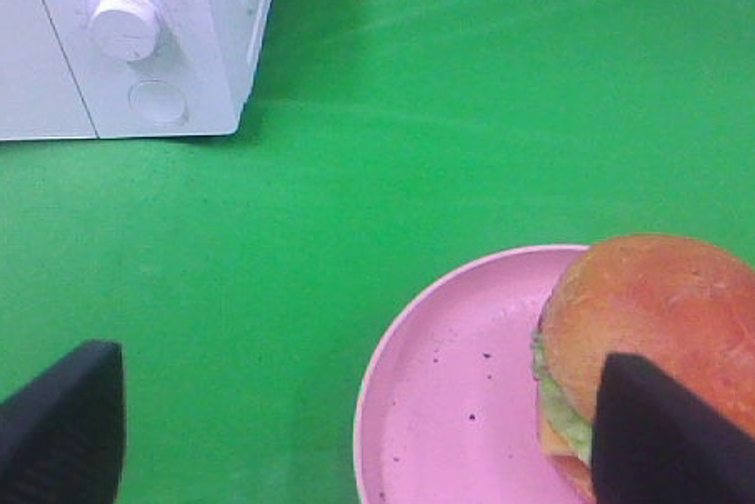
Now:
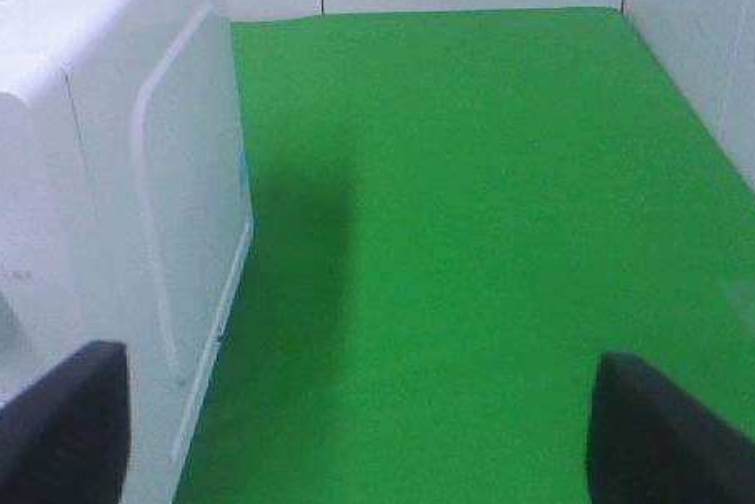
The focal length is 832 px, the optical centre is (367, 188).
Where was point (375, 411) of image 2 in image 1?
[392, 44]
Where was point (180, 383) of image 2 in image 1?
[247, 11]
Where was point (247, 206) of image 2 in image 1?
out of view
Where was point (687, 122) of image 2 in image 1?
out of view
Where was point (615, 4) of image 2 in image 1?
out of view
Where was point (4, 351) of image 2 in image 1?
out of view
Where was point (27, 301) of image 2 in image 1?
out of view
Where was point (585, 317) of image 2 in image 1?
out of view
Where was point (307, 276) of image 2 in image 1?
out of view
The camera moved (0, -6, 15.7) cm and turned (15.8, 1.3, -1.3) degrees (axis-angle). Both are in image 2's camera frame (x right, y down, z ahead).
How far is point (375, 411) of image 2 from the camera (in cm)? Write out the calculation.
Match in image 1: (392, 44)
Lens distortion: small
Without the rotation = (392, 44) rotated by (-15.8, -1.3, 1.3) degrees = (373, 276)
Parallax in y = 276 - 411 = -135 px
Pixels from centre = 276 - 188 = 88 px
Depth = (focal length * move down - pixels from centre * move ahead) / parallax = (832 * (-6) - 88 * 15.7) / (-135) = (-4992 - 1381.6) / (-135) = -6373.6 / (-135) = 47.2 cm
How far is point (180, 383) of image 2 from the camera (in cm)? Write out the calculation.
Match in image 1: (247, 11)
Lens distortion: small
Without the rotation = (247, 11) rotated by (-15.8, -1.3, 1.3) degrees = (232, 240)
Parallax in y = 240 - 383 = -143 px
Pixels from centre = 240 - 188 = 52 px
Depth = (focal length * move down - pixels from centre * move ahead) / parallax = (832 * (-6) - 52 * 15.7) / (-143) = (-4992 - 816.4) / (-143) = -5808.4 / (-143) = 40.6 cm
